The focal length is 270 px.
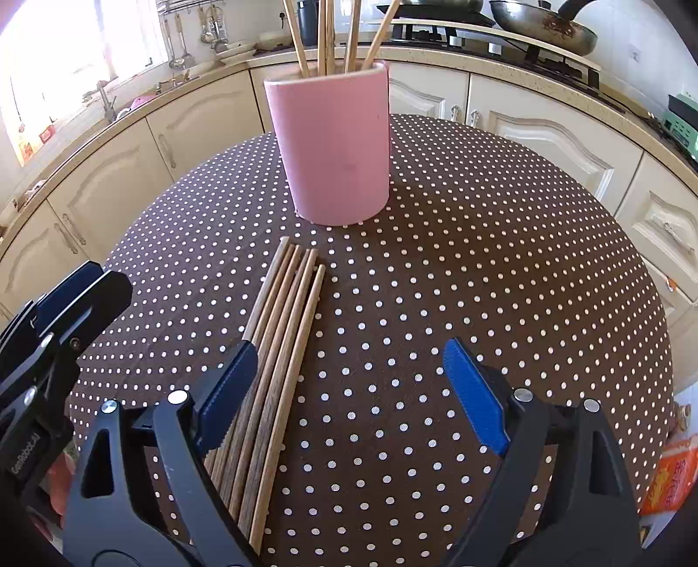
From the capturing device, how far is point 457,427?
0.11 metres

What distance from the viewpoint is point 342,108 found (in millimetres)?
134

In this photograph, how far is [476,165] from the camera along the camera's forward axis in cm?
25.0

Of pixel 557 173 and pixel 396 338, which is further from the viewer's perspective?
pixel 557 173

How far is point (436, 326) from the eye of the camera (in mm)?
144

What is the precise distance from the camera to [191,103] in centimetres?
67.9

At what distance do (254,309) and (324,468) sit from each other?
0.327ft

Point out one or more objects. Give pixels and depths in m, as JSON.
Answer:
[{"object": "pink holder", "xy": [334, 144], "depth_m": 0.152}, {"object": "polka-dot counter", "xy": [480, 271], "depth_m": 0.165}]

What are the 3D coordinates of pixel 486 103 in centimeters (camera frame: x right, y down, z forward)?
(28.6, -35.0, 43.9)

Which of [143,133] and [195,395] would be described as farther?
[143,133]

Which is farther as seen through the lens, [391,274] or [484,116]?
[484,116]

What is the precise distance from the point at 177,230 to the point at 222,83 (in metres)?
0.87

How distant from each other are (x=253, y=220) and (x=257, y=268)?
0.06 m

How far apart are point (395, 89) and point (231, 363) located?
26.96 inches

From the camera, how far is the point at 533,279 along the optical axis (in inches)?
6.14

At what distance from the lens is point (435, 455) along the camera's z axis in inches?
3.94

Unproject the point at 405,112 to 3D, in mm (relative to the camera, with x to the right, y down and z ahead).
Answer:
(136, -393, 588)

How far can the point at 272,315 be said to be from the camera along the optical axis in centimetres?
15.2
